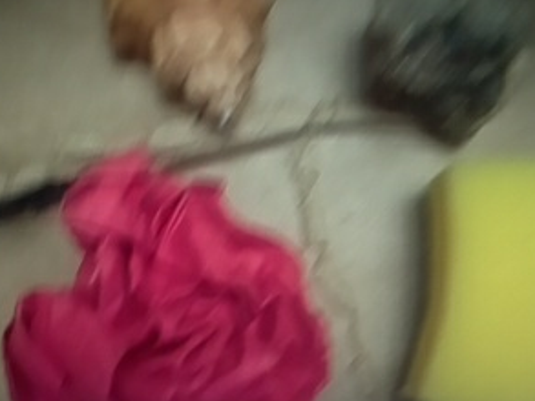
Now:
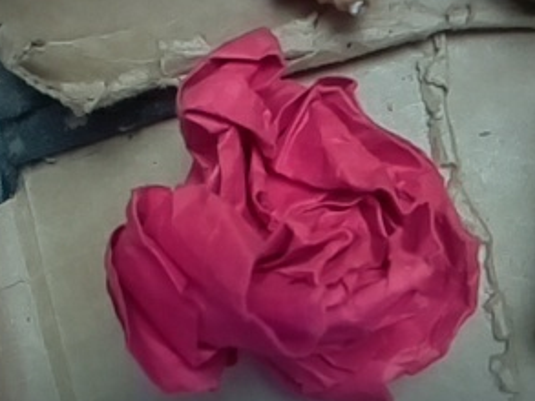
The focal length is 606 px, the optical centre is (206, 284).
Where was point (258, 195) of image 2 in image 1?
[136, 289]
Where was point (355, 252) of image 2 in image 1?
[213, 344]
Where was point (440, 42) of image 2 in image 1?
[310, 135]
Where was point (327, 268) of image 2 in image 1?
[188, 360]
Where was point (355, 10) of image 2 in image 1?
[227, 116]
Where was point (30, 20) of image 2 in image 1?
out of view
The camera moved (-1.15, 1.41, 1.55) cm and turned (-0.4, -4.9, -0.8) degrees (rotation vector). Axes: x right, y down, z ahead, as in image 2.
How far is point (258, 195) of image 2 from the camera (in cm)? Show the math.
In image 1: (136, 289)
Lens distortion: small
Corrected for the turn = (136, 289) rotated by (0.4, 4.9, 0.8) degrees = (188, 284)
Shift in y = 284 - 195 = 89 px
Pixels from centre = 284 - 284 = 0 px
Depth = (focal length · move down - pixels from centre · move ahead) / shift = (606 · 1.41 - 0 · 1.55) / 89 = (854.46 - 0) / 89 = 854.46 / 89 = 9.6 cm
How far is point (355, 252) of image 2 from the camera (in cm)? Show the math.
In image 1: (213, 344)
Lens distortion: small
Corrected for the turn = (213, 344) rotated by (0.4, 4.9, 0.8) degrees = (264, 340)
Shift in x = 264 - 355 = -91 px
Pixels from centre = 264 - 206 = 58 px
Depth = (focal length · move right - pixels from centre · move ahead) / shift = (606 · (-1.15) - 58 · 1.55) / (-91) = (-696.9 - 89.9) / (-91) = -786.8 / (-91) = 8.6 cm
